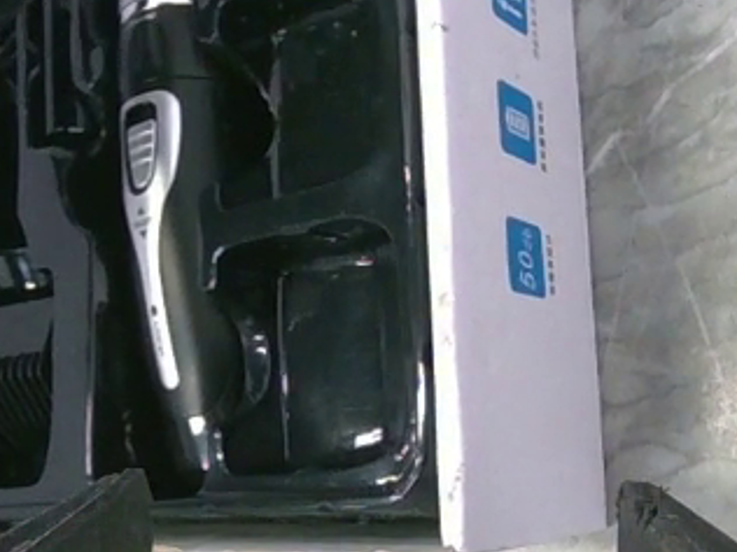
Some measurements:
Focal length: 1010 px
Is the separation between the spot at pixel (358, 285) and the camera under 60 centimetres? Yes.
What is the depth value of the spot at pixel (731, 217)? 21.7 centimetres.
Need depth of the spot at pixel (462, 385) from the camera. 18.5 centimetres.
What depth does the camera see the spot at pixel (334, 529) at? 20.6 centimetres.
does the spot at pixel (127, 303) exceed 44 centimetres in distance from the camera No.
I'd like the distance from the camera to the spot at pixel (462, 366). 18.6 centimetres.
